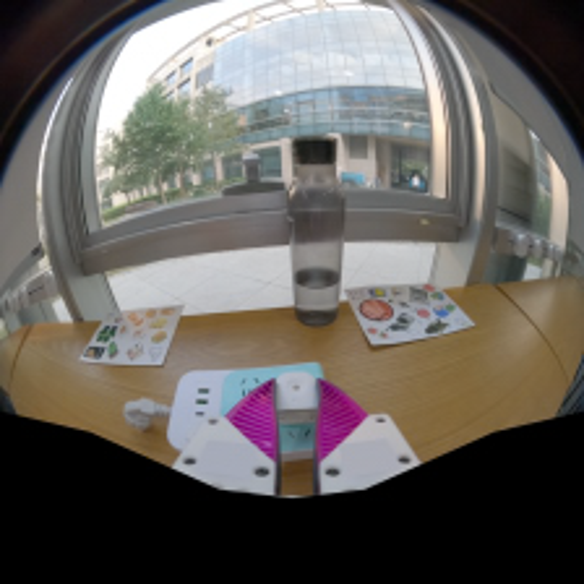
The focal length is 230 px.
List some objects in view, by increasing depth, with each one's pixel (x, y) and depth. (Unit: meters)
white power plug: [139, 413], 0.164 m
white and teal power strip: [202, 394], 0.200 m
clear water bottle: [316, 199], 0.245 m
sticker sheet: [129, 337], 0.314 m
sticker sheet: [387, 314], 0.343 m

